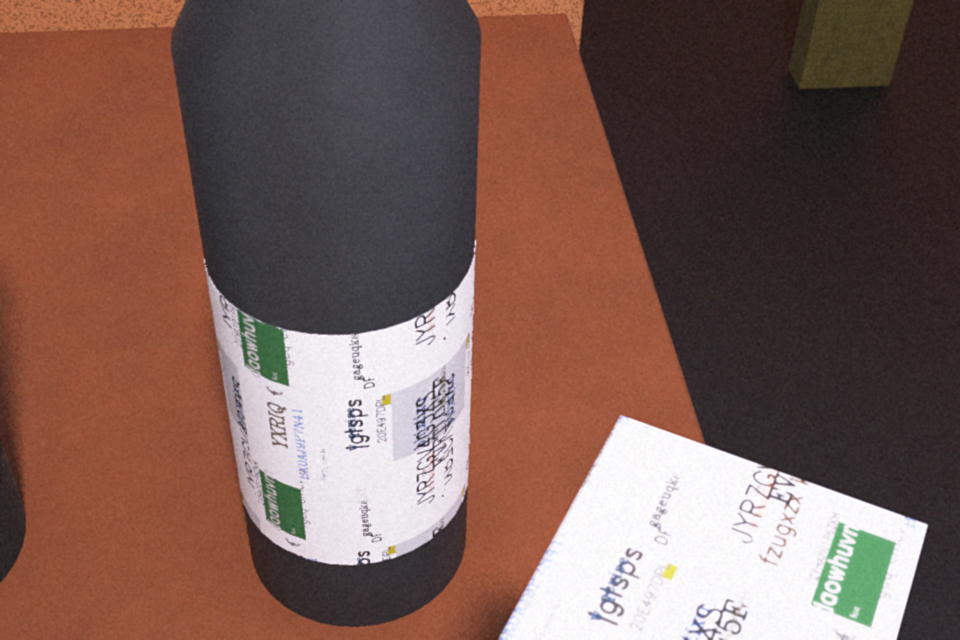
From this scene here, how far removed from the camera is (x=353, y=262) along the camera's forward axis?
36.4 centimetres

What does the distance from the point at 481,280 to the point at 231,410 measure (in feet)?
0.730

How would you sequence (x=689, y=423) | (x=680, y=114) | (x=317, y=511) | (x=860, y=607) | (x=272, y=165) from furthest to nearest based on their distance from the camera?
(x=680, y=114) > (x=689, y=423) > (x=317, y=511) > (x=272, y=165) > (x=860, y=607)

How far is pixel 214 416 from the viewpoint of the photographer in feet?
1.859

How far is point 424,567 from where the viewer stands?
48.0 centimetres

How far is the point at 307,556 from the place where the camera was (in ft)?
1.515

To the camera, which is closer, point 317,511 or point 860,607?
point 860,607

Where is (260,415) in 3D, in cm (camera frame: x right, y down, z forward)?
(-7.2, 3.2, 41.9)

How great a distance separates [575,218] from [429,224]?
31.6 centimetres

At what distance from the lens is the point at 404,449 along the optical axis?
0.427 meters

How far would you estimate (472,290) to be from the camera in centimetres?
42.0

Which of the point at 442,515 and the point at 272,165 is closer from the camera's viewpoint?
the point at 272,165

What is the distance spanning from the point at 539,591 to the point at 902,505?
1.197 m

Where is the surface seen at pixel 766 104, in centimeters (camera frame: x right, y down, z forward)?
(42.8, -32.2, 189.7)

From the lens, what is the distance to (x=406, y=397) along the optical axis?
0.410m

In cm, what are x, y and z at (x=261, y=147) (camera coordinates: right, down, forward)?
(-5.8, -4.6, 33.9)

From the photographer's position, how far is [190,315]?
0.614m

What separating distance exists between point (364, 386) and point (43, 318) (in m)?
0.274

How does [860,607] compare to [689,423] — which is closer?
[860,607]

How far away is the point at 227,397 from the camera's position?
0.440 m

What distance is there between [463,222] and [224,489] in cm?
20.8

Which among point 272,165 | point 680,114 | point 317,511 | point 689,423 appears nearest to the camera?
point 272,165
